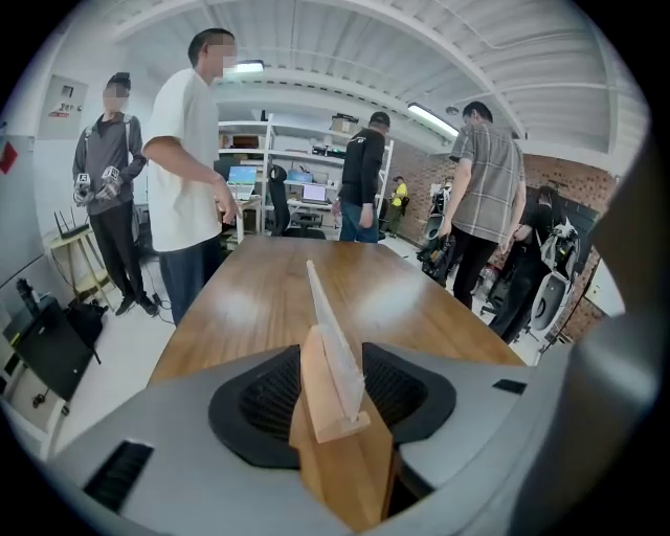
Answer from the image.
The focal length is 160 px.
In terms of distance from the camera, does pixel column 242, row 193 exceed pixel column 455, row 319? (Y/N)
Y
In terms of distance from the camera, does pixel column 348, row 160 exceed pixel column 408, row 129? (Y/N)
N
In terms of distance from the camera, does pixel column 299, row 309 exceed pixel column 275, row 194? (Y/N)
N
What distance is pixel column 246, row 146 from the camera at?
around 2.23 metres
